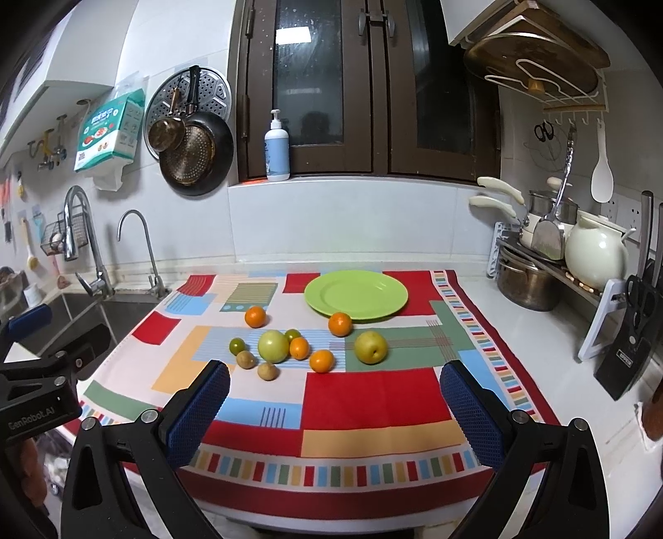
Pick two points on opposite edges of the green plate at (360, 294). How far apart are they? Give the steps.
Physical size ≈ 21.7 cm
Opposite edges: (304, 295), (407, 295)
Apparent size = 407 - 304 = 103 px
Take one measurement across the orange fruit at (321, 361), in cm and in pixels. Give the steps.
Physical size ≈ 3.5 cm
Opposite edges: (309, 361), (334, 361)
Apparent size = 334 - 309 = 25 px
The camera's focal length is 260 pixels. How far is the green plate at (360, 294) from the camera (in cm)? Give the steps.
Distance = focal length × physical size / apparent size = 260 × 21.7 / 103 = 54.8 cm
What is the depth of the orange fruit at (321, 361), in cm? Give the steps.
Distance = focal length × physical size / apparent size = 260 × 3.5 / 25 = 36.4 cm
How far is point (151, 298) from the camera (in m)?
0.585
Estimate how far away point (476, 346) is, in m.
0.384
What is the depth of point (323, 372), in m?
0.351
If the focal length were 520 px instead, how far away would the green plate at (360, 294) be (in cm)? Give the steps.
Distance = focal length × physical size / apparent size = 520 × 21.7 / 103 = 109.6 cm
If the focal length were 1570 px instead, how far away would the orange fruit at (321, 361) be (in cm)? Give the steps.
Distance = focal length × physical size / apparent size = 1570 × 3.5 / 25 = 219.8 cm
